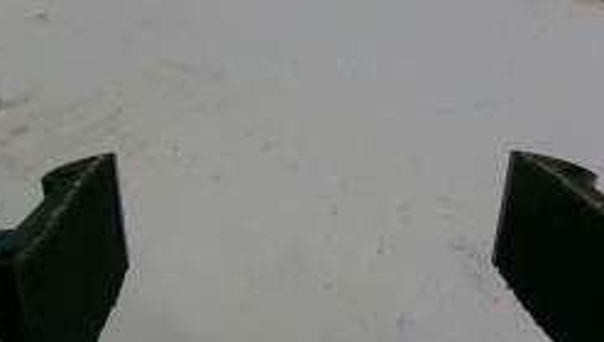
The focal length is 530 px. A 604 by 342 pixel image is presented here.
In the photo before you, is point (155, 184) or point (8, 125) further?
point (8, 125)

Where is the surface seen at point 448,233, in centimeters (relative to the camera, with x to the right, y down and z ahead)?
(5.9, 2.6, 21.8)

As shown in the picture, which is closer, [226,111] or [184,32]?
[226,111]

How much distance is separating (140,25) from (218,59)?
7.5 cm

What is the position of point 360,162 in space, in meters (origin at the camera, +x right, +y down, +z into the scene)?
(0.027, -0.004, 0.251)

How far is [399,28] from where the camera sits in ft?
1.205

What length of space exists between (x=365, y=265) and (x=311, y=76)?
0.469ft

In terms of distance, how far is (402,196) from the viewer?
23.4cm

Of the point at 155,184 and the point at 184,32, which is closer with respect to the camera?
the point at 155,184

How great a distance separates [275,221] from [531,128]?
0.147 metres

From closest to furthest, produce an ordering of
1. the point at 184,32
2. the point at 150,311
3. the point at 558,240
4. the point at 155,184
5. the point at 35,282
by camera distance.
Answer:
the point at 35,282
the point at 558,240
the point at 150,311
the point at 155,184
the point at 184,32

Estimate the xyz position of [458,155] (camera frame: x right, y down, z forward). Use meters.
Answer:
(0.074, -0.007, 0.259)

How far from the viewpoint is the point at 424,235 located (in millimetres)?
216

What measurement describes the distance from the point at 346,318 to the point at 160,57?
21.4 cm

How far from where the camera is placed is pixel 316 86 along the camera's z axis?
0.304 m

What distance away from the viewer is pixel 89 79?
0.996ft

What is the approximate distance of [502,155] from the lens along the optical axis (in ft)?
0.854

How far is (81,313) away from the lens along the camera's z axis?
0.085 m

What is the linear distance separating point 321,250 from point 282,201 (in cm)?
3.2

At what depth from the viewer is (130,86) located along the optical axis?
298 mm

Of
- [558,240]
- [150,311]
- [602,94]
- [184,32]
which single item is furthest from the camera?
[184,32]

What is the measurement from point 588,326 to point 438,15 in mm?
331

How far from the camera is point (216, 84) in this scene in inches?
11.91
